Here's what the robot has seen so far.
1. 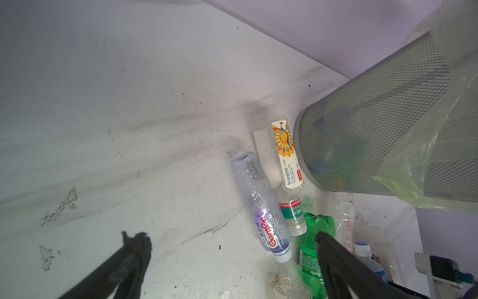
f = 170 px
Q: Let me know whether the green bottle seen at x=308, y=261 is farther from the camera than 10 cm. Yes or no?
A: Yes.
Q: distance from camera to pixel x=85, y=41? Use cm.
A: 25.9
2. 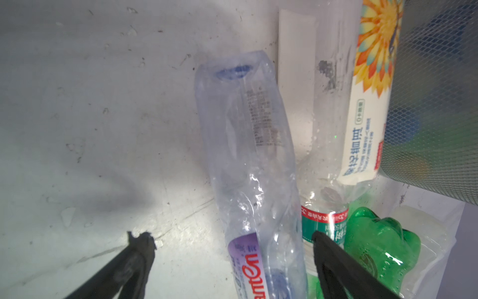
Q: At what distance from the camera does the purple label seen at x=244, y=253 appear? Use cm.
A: 10.0
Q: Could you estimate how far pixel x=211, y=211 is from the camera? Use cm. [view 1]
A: 28.9
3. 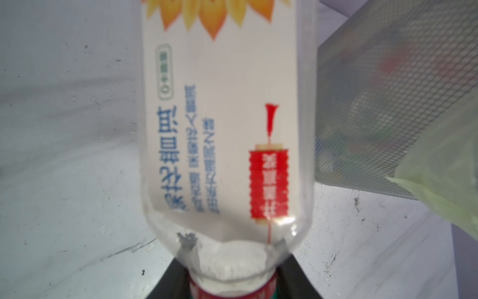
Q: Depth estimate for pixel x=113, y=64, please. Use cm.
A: 21.0
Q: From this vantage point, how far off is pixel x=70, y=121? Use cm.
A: 18.9
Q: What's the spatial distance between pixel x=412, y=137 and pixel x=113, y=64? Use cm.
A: 30.7
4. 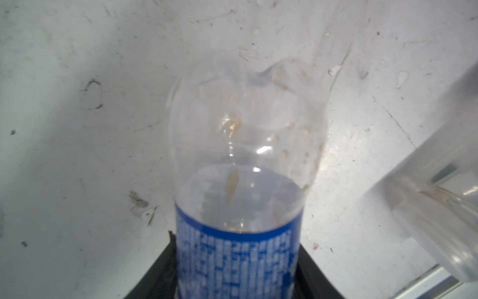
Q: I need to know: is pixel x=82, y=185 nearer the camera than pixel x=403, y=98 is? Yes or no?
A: No.
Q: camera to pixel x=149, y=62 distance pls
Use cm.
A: 12.3
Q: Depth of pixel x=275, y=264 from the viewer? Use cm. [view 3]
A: 6.3
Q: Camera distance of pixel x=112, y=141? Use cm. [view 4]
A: 13.5
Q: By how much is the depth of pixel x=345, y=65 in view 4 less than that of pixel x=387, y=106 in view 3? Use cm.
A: 2.4
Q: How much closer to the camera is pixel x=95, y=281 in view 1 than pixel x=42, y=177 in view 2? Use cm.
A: 2.8
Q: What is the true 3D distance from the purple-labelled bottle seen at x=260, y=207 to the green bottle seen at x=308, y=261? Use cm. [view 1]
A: 14.4
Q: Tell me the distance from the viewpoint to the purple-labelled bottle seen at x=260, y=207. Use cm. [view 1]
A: 27.7
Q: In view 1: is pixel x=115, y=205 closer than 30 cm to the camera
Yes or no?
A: Yes.
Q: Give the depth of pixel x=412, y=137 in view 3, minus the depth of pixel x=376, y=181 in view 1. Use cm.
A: -15.3
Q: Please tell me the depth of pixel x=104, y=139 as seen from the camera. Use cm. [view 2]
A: 9.9
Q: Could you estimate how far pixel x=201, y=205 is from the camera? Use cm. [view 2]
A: 13.0
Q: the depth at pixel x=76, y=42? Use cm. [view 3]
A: 19.9
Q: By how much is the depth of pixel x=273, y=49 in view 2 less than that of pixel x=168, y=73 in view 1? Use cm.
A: 17.0
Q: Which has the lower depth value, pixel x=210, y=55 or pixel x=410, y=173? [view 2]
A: pixel x=210, y=55
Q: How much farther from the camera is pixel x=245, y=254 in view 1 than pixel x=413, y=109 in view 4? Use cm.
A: 19.3
